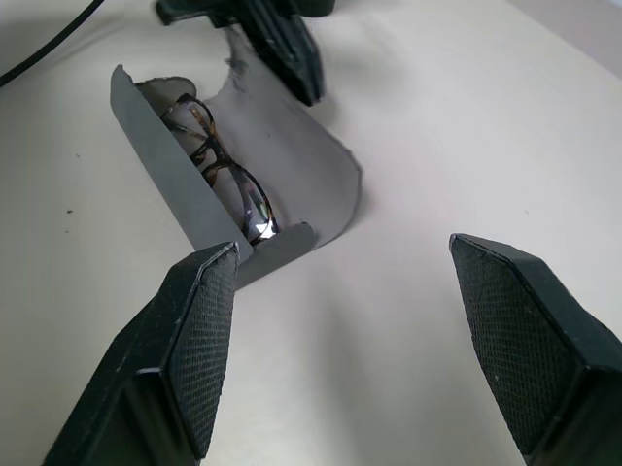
<question>Depth check: which is nearer the camera, the surface at (34, 72) or the surface at (341, 326)?</question>
<answer>the surface at (341, 326)</answer>
<question>distance camera the surface at (228, 156)</question>
<answer>23.5 centimetres</answer>
<question>what depth is the surface at (292, 432) at</question>
<answer>16.5 centimetres</answer>
<question>Can you tell how far the surface at (189, 138) is from the camera?</question>
<answer>23.3 centimetres</answer>
<question>Checking: how far is the surface at (371, 409) from my camera right now?</question>
<answer>17.3 centimetres</answer>
<question>Depth of the surface at (512, 253) from the viewer?</question>
<answer>7.9 centimetres</answer>
<question>How far is the surface at (34, 72) from the surface at (371, 409)?</question>
<answer>32.9 centimetres</answer>
<question>Give me the direct distance from the surface at (228, 156) to the surface at (512, 253).</question>
<answer>18.7 centimetres</answer>
